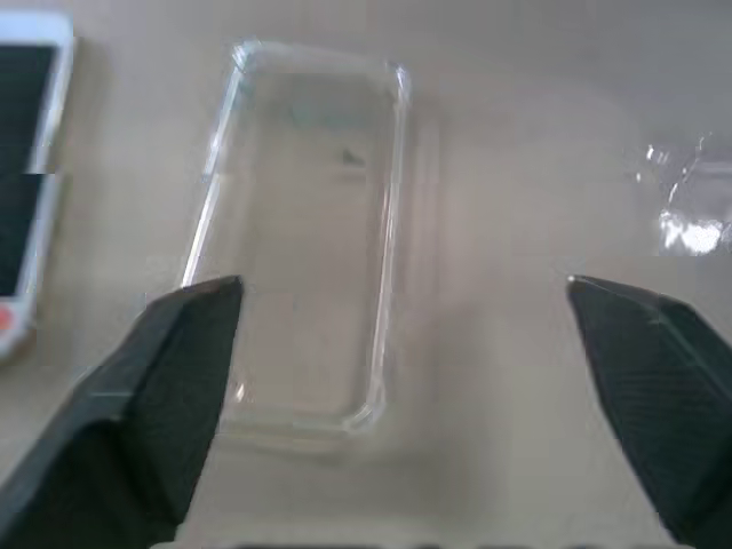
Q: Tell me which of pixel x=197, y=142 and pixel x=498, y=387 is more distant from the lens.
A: The farther one is pixel x=197, y=142.
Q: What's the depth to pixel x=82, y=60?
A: Close to 16.1 cm.
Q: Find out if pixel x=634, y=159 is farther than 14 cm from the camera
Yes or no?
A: Yes
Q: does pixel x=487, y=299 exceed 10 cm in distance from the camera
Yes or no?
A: Yes
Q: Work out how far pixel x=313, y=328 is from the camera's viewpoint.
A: About 13.0 cm.
